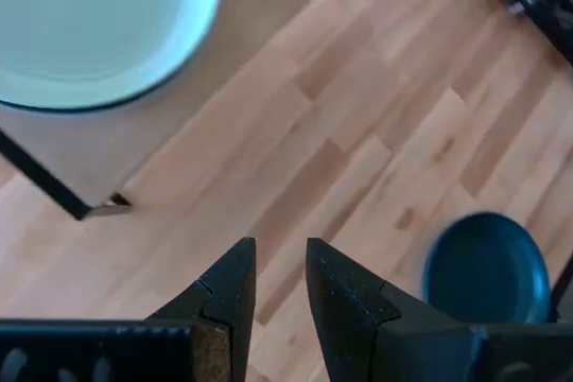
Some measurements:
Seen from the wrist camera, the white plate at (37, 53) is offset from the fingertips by 14 centimetres left.
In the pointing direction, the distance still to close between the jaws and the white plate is 12 centimetres.
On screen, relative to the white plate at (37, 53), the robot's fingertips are lower.
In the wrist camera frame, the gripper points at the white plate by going up.
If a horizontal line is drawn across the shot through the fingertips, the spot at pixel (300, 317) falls below it.
